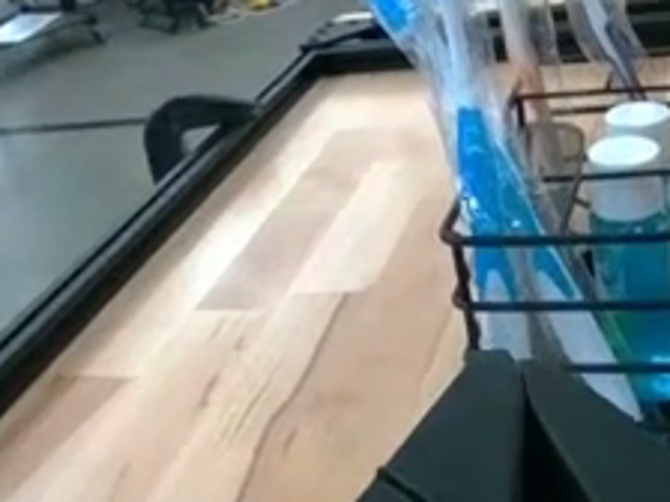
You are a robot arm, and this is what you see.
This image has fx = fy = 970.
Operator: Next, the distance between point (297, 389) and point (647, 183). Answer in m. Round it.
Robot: 0.18 m.
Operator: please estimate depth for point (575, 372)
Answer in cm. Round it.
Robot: 30 cm.
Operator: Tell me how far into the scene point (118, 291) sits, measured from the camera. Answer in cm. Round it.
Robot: 52 cm.
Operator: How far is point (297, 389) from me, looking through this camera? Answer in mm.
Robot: 420 mm.
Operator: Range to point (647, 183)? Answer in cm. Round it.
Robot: 30 cm.
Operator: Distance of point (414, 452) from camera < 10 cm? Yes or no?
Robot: Yes.
